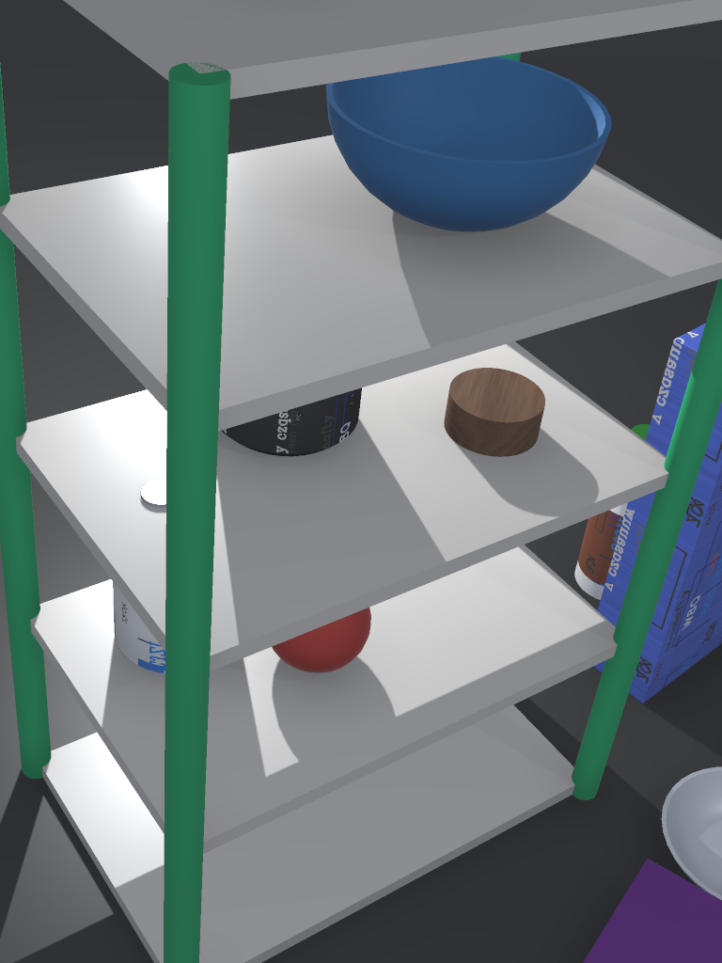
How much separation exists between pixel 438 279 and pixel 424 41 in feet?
0.51

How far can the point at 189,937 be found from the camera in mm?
704

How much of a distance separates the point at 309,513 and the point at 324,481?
30mm

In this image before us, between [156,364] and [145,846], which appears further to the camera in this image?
[145,846]

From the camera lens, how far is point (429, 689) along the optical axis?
0.78 meters

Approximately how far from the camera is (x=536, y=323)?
1.954 ft

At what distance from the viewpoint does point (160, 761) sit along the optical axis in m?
0.72

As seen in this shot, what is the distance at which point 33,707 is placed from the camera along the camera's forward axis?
837 mm

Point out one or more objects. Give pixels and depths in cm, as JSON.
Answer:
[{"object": "bowl", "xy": [468, 126], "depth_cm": 70.6}]

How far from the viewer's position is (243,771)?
0.72 meters

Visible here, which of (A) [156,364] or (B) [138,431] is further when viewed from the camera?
(B) [138,431]

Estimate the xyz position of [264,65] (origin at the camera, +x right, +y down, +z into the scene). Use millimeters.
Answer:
(-32, -138, 436)

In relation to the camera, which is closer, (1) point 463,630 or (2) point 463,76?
(2) point 463,76

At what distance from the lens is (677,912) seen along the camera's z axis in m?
0.81

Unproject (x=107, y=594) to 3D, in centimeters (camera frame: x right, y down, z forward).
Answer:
(-15.7, 7.0, 81.5)

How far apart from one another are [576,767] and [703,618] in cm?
16.5

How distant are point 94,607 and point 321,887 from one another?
224 mm

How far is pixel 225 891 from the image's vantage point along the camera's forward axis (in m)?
0.81
